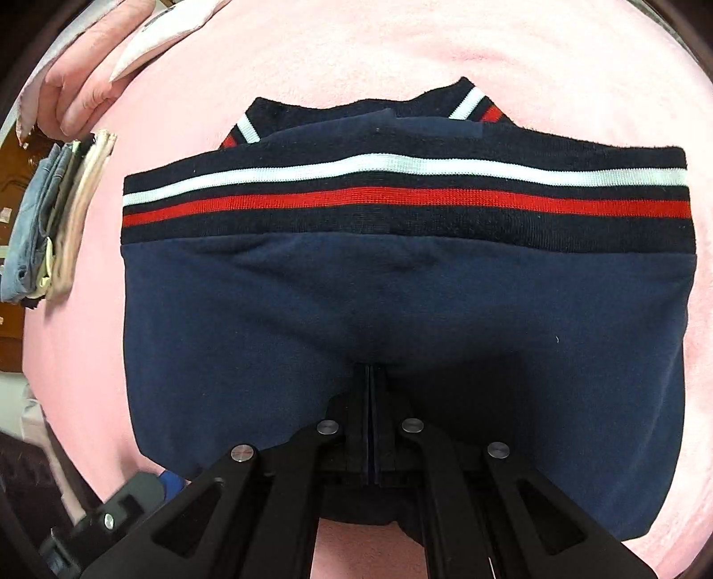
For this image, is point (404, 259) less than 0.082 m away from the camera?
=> Nope.
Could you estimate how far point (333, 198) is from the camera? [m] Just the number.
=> 0.125
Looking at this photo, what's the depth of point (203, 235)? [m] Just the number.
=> 0.136
